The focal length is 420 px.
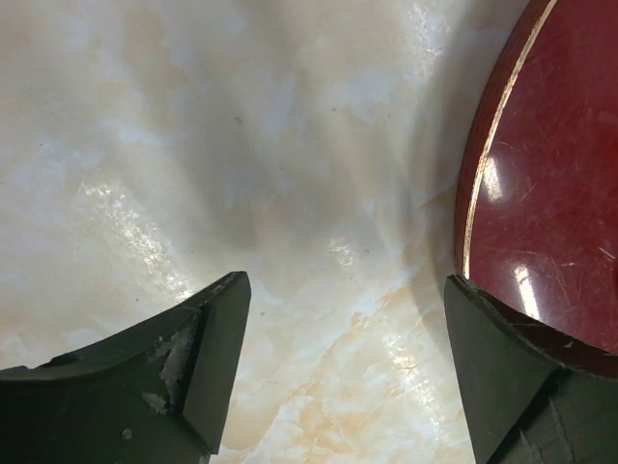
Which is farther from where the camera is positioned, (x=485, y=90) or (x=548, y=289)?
(x=548, y=289)

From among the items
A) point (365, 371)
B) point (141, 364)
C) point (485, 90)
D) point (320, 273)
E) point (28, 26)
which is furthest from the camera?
point (365, 371)

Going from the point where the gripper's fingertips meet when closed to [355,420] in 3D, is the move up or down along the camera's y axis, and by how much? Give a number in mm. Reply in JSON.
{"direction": "down", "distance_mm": 79}

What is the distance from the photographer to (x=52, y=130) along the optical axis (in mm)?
141

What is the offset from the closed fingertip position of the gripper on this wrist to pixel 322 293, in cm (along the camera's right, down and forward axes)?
(-0.7, 0.7, 3.1)

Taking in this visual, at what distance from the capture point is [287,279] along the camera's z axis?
175mm

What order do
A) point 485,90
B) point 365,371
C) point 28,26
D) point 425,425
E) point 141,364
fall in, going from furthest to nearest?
point 425,425 > point 365,371 > point 485,90 > point 28,26 > point 141,364

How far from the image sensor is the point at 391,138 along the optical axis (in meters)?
0.156

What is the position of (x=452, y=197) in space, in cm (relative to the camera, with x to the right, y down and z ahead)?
(6.0, -1.4, 17.0)

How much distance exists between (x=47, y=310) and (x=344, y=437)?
151 millimetres

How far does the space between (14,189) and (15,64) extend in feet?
0.133

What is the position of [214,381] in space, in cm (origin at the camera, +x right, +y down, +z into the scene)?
(-2.5, 4.0, 11.5)

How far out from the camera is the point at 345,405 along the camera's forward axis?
0.208 metres

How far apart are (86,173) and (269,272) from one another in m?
0.074

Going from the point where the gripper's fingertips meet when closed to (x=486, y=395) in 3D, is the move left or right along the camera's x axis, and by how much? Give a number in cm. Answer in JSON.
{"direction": "right", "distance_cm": 3.1}

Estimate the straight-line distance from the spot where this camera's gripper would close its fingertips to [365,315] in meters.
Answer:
0.045

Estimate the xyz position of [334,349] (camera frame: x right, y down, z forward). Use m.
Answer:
(0.012, 0.054, 0.193)

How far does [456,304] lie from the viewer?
0.128 m

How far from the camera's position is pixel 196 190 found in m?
0.155

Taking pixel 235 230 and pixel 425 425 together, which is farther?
pixel 425 425

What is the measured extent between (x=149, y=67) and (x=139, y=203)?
0.047 m

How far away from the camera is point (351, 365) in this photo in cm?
19.9

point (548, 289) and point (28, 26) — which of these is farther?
point (548, 289)

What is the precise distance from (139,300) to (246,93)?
3.56 inches

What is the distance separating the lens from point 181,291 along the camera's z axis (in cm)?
17.0

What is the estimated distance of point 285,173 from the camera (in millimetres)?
157

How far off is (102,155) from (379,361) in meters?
0.146
